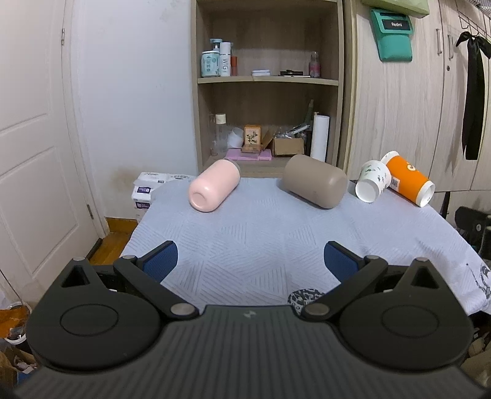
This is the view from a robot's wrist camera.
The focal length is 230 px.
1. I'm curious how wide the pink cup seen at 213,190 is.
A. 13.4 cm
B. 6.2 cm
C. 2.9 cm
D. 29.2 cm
B
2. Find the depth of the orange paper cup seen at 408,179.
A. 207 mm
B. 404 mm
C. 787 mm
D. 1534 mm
B
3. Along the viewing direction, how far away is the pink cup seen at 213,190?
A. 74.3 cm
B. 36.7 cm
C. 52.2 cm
B
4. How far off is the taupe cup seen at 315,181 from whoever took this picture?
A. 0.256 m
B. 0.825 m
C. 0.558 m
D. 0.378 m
D
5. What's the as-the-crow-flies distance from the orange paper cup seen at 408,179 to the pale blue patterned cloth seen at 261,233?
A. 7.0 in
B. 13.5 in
B
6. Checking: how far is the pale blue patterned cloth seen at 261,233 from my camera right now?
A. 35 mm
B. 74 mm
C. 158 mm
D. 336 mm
D
